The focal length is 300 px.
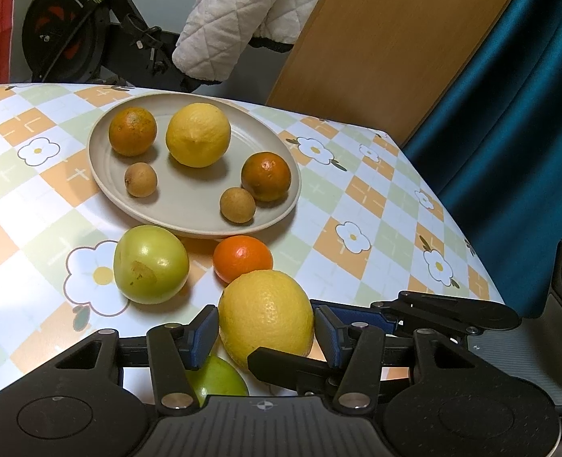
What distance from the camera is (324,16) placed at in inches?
18.11

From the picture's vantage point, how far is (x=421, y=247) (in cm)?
35.6

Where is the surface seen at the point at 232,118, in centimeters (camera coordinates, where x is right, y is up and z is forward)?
(-5.4, 12.5, 32.1)

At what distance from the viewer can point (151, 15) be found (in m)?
0.923

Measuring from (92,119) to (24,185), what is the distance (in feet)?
0.370

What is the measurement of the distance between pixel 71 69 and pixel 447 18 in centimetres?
120.0

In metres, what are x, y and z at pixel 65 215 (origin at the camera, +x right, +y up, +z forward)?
(-0.159, 0.011, 0.181)

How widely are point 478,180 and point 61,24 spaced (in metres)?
1.338

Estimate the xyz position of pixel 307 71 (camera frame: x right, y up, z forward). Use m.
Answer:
(0.056, 0.316, 0.548)

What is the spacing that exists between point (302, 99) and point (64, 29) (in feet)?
3.035

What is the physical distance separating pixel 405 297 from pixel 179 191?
19.2cm

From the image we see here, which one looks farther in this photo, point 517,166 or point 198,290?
point 517,166

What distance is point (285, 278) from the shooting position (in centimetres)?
16.8

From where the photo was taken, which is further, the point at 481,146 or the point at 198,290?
the point at 481,146

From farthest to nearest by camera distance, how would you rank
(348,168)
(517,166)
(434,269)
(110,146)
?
(517,166), (348,168), (434,269), (110,146)

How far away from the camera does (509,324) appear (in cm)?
13.1

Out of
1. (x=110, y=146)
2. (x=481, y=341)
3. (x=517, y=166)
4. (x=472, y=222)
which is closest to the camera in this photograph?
(x=481, y=341)

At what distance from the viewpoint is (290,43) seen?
0.656 m

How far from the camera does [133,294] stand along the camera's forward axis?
15.2cm

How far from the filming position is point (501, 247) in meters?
0.487

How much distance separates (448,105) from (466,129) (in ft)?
0.205

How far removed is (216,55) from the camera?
62.3 cm

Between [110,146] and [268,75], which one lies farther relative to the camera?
[268,75]
